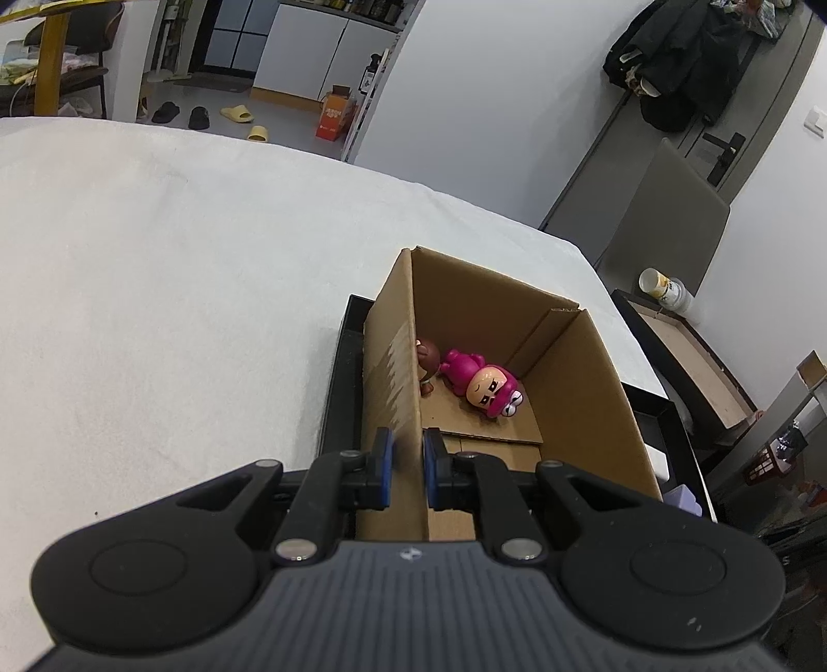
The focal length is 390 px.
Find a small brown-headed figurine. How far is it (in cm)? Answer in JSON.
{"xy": [432, 365], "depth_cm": 26.9}
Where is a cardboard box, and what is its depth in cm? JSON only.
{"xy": [463, 306], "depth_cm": 27.3}
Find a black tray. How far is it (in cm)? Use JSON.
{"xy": [656, 414], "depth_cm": 41.8}
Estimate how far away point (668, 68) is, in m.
0.800
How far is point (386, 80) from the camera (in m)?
1.219
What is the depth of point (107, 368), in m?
0.205
